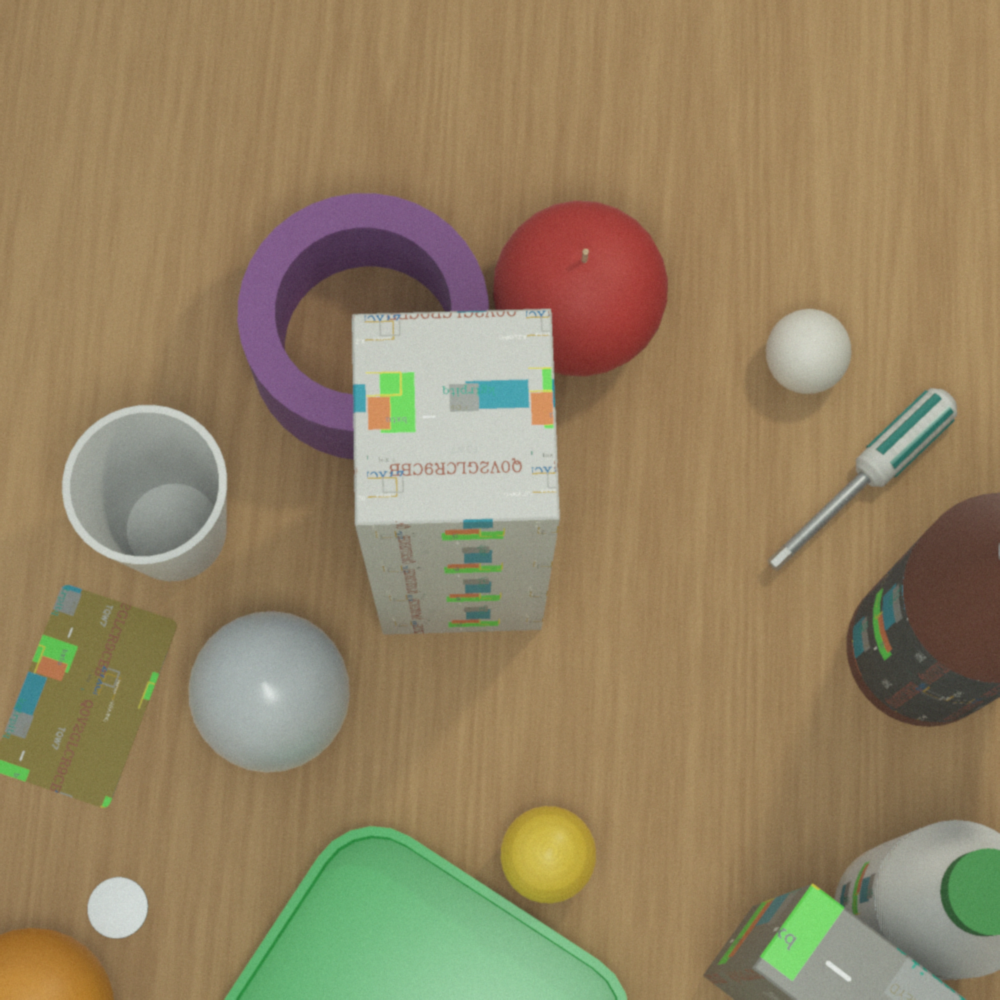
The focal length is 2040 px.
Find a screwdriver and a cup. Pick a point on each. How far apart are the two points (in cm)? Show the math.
Screwdriver: at (881, 461), depth ≈ 89.3 cm
Cup: at (149, 492), depth ≈ 90.0 cm
Gap across the image ≈ 32.2 cm
Depth gap = 90.0 - 89.3 = 0.7 cm
Straight-line distance = √(gap across the image² + depth gap²) = √(32.2² + 0.7²) = 32.2 cm
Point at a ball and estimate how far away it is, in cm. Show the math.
Pixel: (269, 691)
Edge pixels: (212, 748), (325, 635)
Size in the image = √((325 - 212)² + (748 - 635)²) = 160 px
Physical size ≈ 6.5 cm
Depth = focal length × physical size / size in the image = 2040 × 6.5 / 160 = 82.9 cm
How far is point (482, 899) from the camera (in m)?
0.860
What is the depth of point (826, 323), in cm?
89.0
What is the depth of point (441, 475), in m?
0.692
